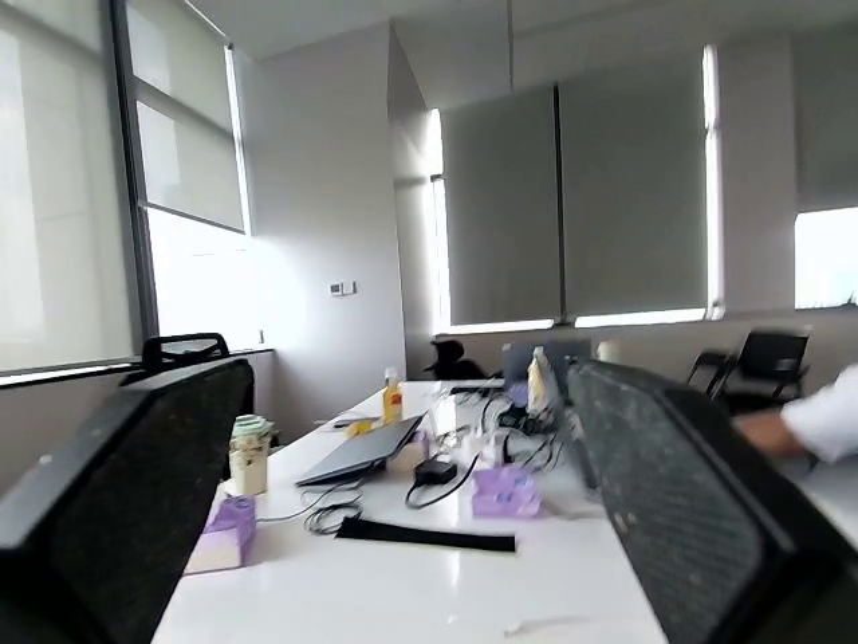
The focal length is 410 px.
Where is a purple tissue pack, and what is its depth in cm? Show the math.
Position in the image: (504, 493)
Edge pixels: (475, 492), (536, 492)
Apparent size = 536 - 475 = 61 px
Actual size ≈ 10.4 cm
Depth = focal length × actual size / apparent size = 410 × 10.4 / 61 = 69.9 cm
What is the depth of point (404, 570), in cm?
56.1
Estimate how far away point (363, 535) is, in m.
0.655
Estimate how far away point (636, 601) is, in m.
0.474
